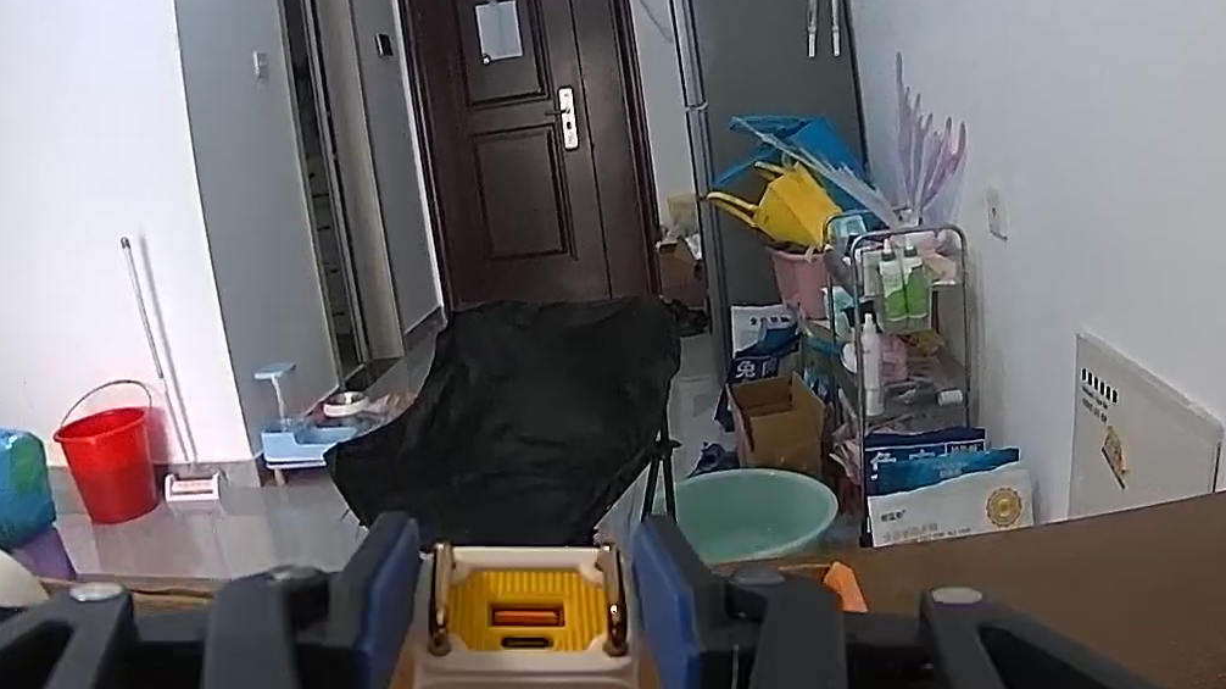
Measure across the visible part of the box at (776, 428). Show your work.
Actual size ≈ 20.0 cm
Endpoints: (737, 428), (823, 428)
Size in the image = 823 - 737 = 86 px
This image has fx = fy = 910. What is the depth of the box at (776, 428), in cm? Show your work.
Distance = focal length * actual size / size in the image = 910 * 20.0 / 86 = 211.6 cm
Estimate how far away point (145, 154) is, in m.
2.542
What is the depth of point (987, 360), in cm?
163.2
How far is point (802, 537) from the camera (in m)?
1.673
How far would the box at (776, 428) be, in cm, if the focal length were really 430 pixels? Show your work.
Distance = focal length * actual size / size in the image = 430 * 20.0 / 86 = 100.0 cm
